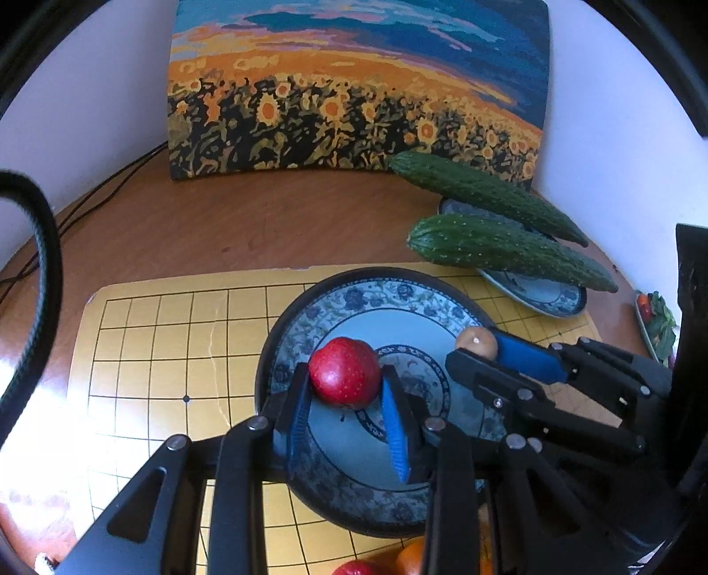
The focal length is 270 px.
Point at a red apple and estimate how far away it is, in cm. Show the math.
Pixel: (345, 372)
Edge pixels: (308, 365), (380, 378)
Apparent span = sqrt((380 - 308)^2 + (378 - 365)^2) = 73 px
Actual span ≈ 3.0 cm
Depth = focal length * actual span / apparent span = 270 * 3.0 / 73 = 11.1 cm
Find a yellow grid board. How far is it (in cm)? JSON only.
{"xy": [166, 360], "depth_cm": 12.5}
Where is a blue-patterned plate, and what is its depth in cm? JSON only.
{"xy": [409, 316], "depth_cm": 16.2}
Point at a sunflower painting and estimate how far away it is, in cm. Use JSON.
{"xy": [271, 82], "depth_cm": 18.8}
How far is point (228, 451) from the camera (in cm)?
6.1
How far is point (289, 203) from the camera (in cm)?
22.0
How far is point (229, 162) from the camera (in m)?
0.23
